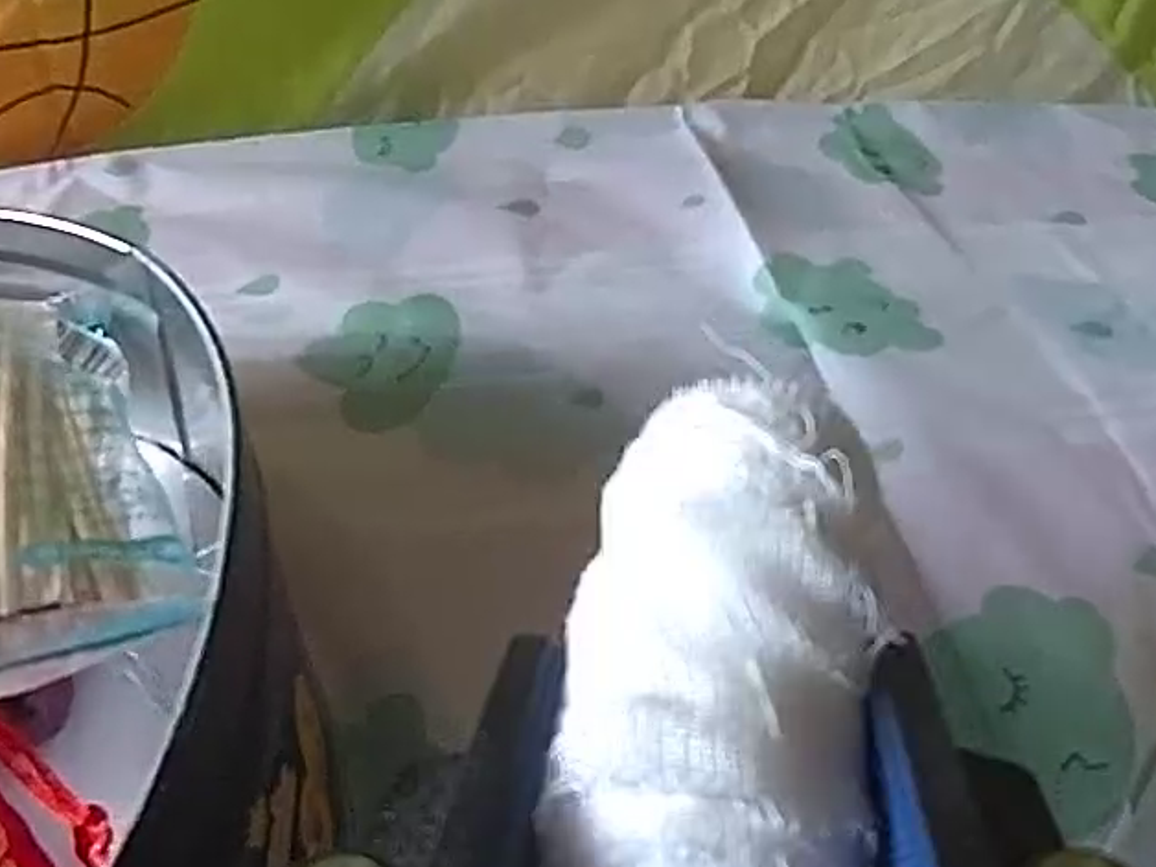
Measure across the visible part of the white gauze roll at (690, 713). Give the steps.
Actual span ~ 2.8 cm
Opposite edges: (563, 710), (861, 718)
Span in the image = sqrt((861 - 563)**2 + (718 - 710)**2) = 298 px
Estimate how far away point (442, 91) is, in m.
0.421
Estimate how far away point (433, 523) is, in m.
0.236
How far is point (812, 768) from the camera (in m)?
0.096
